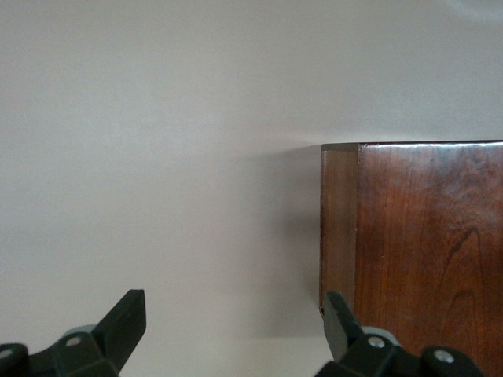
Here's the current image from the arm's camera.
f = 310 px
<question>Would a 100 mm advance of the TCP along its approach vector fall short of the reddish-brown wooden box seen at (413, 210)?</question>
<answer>yes</answer>
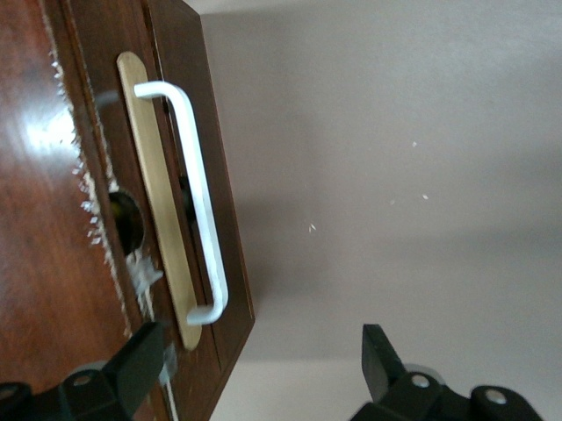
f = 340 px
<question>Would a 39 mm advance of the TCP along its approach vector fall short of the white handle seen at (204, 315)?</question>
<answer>yes</answer>
